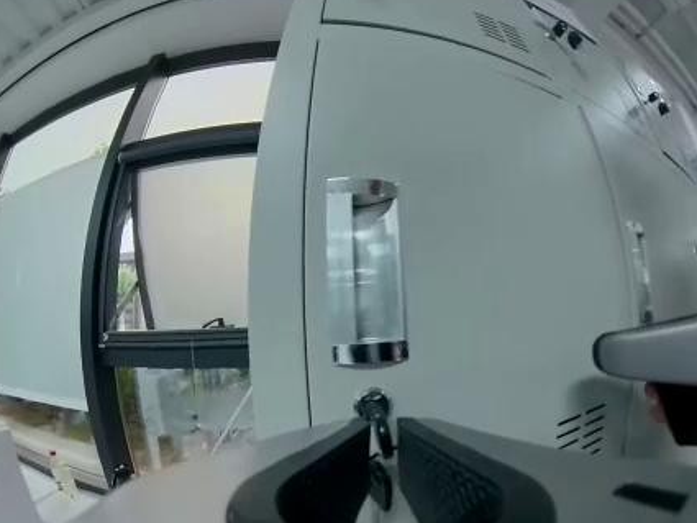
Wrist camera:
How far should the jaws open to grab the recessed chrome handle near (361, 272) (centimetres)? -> 4.1
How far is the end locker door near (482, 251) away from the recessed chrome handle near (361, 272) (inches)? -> 3.1
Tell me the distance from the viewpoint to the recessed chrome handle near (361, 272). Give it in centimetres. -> 13.4
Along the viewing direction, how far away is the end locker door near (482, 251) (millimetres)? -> 150
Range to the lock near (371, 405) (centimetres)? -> 12.3
